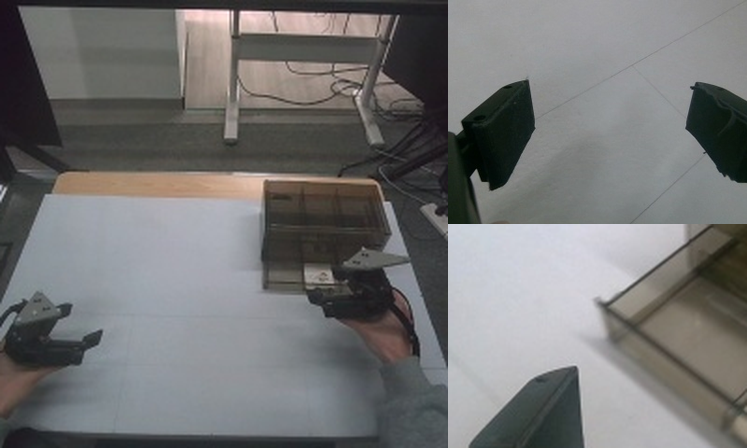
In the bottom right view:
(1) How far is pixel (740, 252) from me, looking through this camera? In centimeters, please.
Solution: 22.0 cm
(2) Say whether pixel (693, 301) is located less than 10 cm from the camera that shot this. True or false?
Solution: false
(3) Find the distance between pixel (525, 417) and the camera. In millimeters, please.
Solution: 76 mm
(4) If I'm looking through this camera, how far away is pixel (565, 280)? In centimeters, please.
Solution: 25.0 cm
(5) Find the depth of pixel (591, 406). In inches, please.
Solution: 7.6 in
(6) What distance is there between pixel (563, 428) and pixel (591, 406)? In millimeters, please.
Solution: 107 mm
